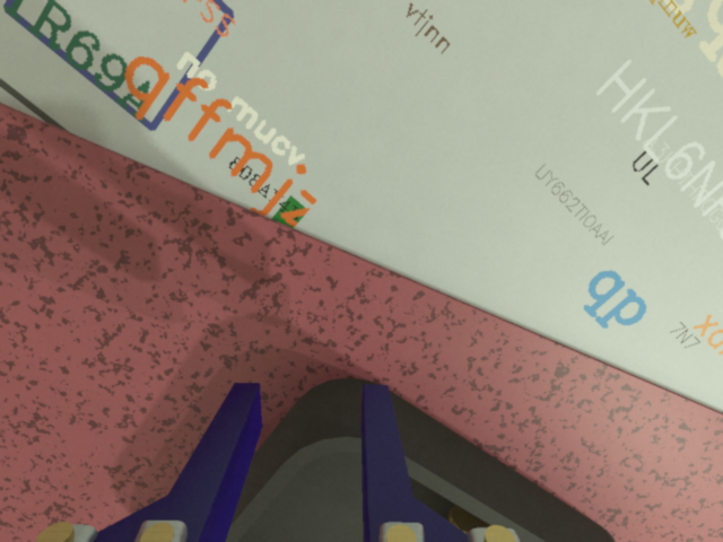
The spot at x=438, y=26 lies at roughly 115 millimeters from the camera.
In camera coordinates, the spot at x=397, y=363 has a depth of 145 millimeters.
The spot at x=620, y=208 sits 131 millimeters from the camera.
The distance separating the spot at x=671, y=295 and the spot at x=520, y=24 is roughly 101 millimeters.
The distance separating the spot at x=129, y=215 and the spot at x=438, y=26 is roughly 106 millimeters.
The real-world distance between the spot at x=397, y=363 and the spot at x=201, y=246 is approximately 75 millimeters.
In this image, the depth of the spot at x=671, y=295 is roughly 140 millimeters.
